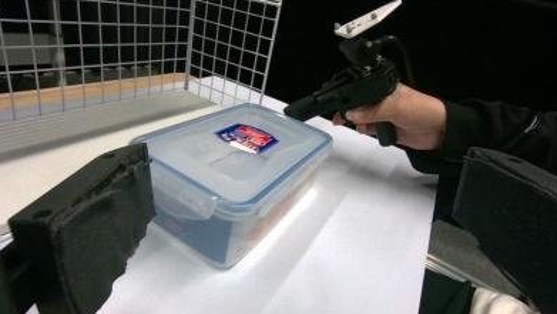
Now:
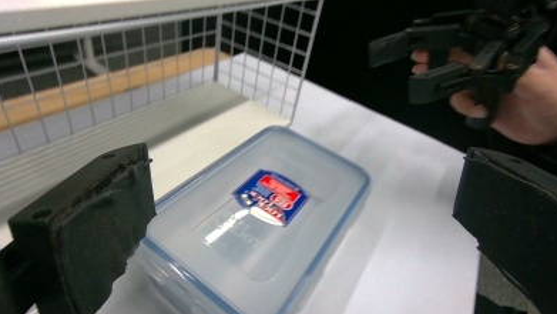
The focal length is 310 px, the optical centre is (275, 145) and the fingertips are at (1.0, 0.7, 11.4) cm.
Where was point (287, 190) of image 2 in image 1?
[260, 135]
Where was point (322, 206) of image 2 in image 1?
[291, 147]
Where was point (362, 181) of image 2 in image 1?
[324, 139]
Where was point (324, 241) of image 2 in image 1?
[293, 167]
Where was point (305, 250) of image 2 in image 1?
[276, 170]
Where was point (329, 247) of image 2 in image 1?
[297, 169]
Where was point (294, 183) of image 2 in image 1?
[266, 133]
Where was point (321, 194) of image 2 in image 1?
[289, 141]
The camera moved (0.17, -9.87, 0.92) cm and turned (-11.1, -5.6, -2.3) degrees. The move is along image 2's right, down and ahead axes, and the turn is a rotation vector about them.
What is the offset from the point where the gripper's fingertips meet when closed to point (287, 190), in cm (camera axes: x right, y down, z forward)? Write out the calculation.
Match in image 1: (260, 135)
Lens distortion: small
With the camera's turn undone = (260, 135) rotated by (11.1, 5.6, 2.3) degrees = (292, 74)
Disparity in y = 74 - 190 = -116 px
Pixels from centre = 74 - 145 = -71 px
Depth = (focal length * move down - pixels from centre * move ahead) / disparity = (310 * (-9.87) - (-71) * 0.92) / (-116) = (-3059.7 - (-65.32)) / (-116) = -2994.38 / (-116) = 25.8 cm
Right of the camera = (x - centre x) * depth / focal length = (287 - 275) * 25.8 / 310 = 1.0 cm
Down from the camera = (y - centre y) * depth / focal length = (190 - 145) * 25.8 / 310 = 3.7 cm
Offset = (right, down, depth) - fingertips = (1.0, 3.7, 25.8) - (1.0, 0.7, 11.4) = (0.0, 3.0, 14.4) cm
Between the fingers? no
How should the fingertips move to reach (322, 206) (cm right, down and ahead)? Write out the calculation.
Match in image 1: (291, 147)
Lens distortion: small
With the camera's turn undone = (291, 147) rotated by (11.1, 5.6, 2.3) degrees = (323, 87)
Disparity in y = 87 - 206 = -119 px
Pixels from centre = 87 - 145 = -58 px
Depth = (focal length * move down - pixels from centre * move ahead) / disparity = (310 * (-9.87) - (-58) * 0.92) / (-119) = (-3059.7 - (-53.36)) / (-119) = -3006.34 / (-119) = 25.3 cm
Right of the camera = (x - centre x) * depth / focal length = (322 - 275) * 25.3 / 310 = 3.8 cm
Down from the camera = (y - centre y) * depth / focal length = (206 - 145) * 25.3 / 310 = 5.0 cm
Offset = (right, down, depth) - fingertips = (3.8, 5.0, 25.3) - (1.0, 0.7, 11.4) = (2.8, 4.3, 13.9) cm
Between the fingers? no
